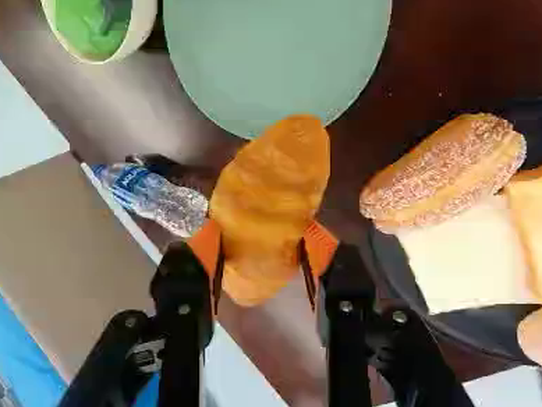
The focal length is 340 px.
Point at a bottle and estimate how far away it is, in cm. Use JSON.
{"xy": [179, 206], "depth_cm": 44.1}
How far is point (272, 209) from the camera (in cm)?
16.3
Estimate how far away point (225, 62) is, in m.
0.39
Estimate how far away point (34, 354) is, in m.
1.73
